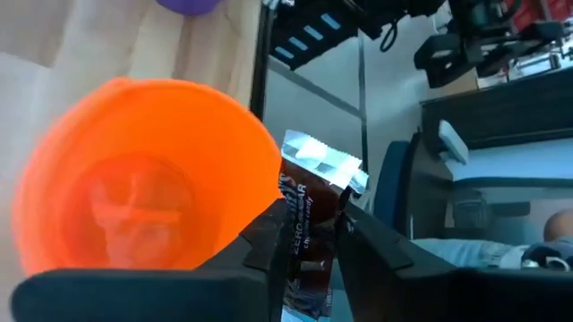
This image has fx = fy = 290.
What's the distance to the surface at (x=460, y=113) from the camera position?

around 2.82 m

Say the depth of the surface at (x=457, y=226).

around 1.46 m

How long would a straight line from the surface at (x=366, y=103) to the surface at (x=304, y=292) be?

around 2.44 m

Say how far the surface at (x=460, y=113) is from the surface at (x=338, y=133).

around 1.57 m

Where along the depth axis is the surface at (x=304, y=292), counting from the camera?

around 0.10 m

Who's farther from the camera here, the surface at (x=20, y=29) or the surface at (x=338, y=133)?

the surface at (x=338, y=133)

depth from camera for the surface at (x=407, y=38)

around 3.29 m

